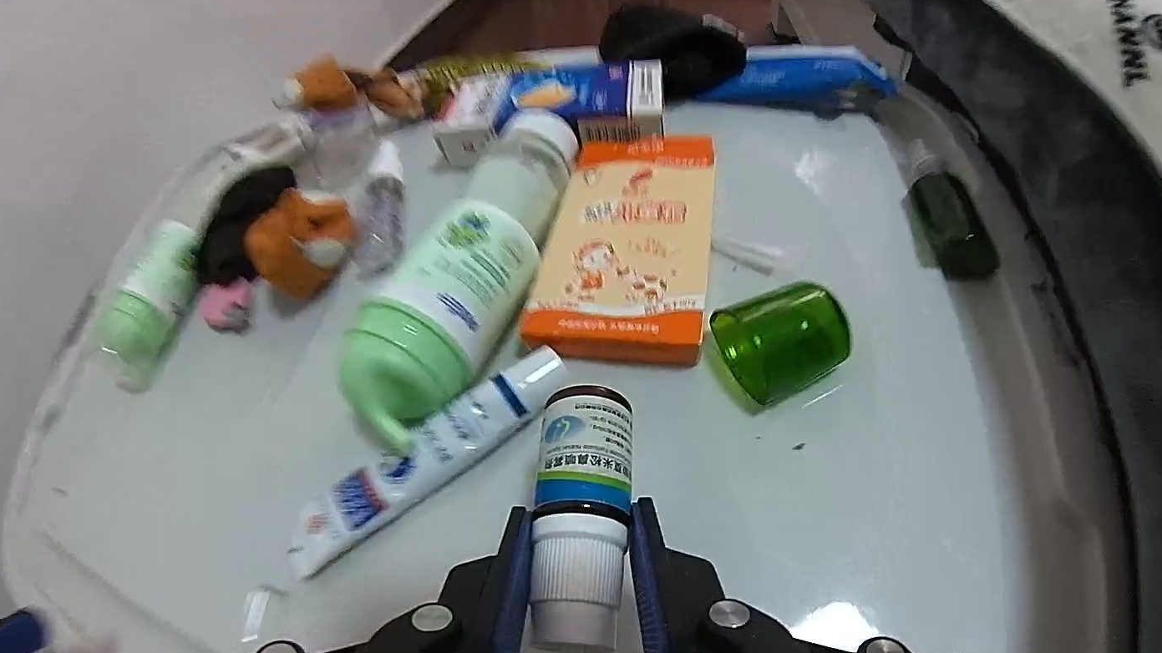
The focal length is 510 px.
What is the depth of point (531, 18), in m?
1.27
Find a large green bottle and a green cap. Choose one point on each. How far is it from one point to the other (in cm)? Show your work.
Large green bottle: pixel (445, 286), depth ≈ 16.2 cm
Green cap: pixel (779, 344), depth ≈ 15.8 cm
Difference in the image plane ≈ 11.1 cm
Depth difference = 16.2 - 15.8 = 0.4 cm
Total distance = sqrt(difference in the image plane^2 + depth difference^2) = sqrt(11.1^2 + 0.4^2) = 11.1 cm
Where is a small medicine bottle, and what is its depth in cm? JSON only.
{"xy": [583, 478], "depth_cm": 11.5}
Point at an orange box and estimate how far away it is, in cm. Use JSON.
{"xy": [629, 252], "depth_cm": 18.6}
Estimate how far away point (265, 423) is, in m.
0.19
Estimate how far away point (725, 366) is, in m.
0.18
